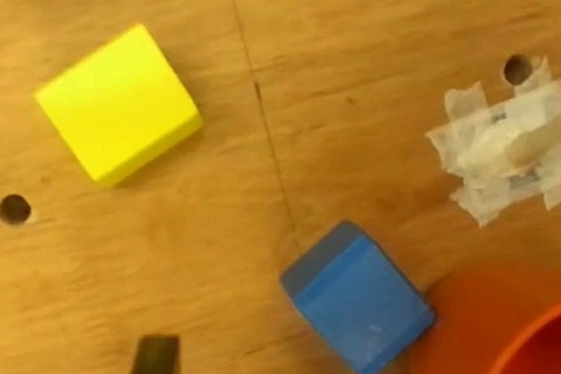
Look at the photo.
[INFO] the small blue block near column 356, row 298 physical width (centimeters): 3.9
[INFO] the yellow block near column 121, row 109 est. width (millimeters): 33
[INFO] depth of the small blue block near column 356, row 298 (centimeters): 23.7
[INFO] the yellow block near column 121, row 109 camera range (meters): 0.221
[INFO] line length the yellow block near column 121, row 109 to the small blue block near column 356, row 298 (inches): 3.3
